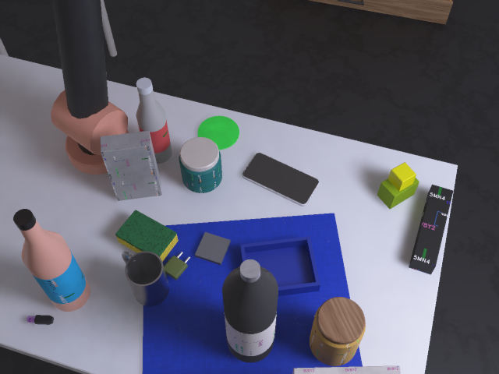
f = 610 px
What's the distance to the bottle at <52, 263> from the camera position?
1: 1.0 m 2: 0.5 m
1: 1.0 m
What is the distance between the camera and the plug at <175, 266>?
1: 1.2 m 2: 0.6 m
1: 1.2 m
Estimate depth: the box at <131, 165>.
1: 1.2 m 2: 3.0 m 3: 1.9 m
1: 1.2 m
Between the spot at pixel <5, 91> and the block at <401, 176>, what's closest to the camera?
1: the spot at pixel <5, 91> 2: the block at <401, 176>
2: the block at <401, 176>
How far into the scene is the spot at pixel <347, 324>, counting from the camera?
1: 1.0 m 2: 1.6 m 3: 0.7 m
1: 1.0 m
